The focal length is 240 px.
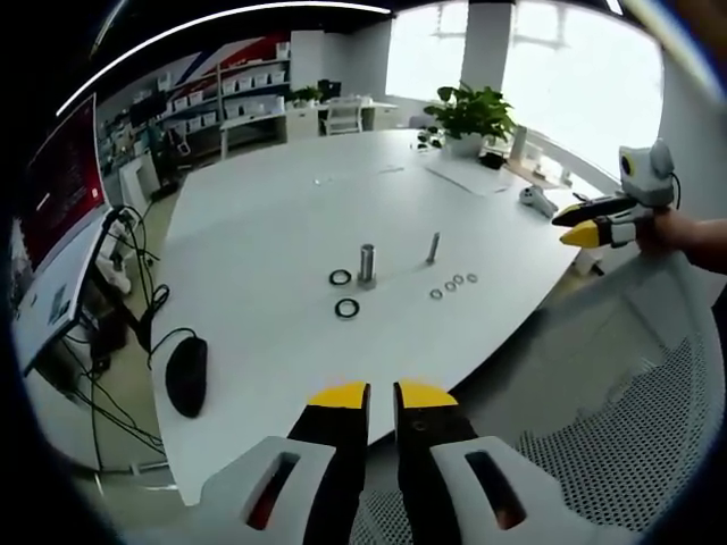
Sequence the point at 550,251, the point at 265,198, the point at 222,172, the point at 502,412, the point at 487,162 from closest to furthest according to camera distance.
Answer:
the point at 502,412
the point at 550,251
the point at 265,198
the point at 222,172
the point at 487,162

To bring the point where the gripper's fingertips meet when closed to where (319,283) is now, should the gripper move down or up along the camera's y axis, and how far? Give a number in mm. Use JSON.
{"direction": "up", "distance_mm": 38}

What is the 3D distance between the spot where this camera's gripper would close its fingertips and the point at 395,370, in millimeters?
166

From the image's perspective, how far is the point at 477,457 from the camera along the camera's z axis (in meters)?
0.053

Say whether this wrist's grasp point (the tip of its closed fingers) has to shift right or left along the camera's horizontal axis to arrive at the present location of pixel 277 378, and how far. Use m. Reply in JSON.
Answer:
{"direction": "left", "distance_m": 0.119}

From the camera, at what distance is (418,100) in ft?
10.872

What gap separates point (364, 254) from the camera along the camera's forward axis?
33.0 centimetres

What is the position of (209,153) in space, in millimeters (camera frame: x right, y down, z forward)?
(-3534, -2548, 3647)

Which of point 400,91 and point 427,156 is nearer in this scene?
point 427,156

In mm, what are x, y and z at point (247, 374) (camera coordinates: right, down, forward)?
(-164, 125, 252)

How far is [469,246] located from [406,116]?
417.9cm

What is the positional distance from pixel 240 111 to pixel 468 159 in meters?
5.424

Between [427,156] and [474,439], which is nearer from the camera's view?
[474,439]

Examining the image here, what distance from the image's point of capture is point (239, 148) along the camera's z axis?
3747 millimetres

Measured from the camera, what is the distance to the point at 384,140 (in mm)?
1040

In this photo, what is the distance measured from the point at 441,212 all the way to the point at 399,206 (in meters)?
0.101

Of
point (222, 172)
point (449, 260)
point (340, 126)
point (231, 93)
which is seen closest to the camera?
point (449, 260)

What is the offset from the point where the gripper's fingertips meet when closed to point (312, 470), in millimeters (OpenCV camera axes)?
(-15, 3, -77)

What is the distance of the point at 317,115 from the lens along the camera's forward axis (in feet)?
8.494

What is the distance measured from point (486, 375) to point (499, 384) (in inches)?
0.87

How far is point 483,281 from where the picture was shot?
390 millimetres

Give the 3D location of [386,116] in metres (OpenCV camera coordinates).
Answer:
(0.134, -2.380, 3.041)

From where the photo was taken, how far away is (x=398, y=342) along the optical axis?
303 millimetres

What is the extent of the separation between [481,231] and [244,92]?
19.212ft

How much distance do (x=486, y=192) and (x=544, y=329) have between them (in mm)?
512

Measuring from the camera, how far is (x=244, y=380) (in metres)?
0.245

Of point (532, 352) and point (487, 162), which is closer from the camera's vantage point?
point (532, 352)
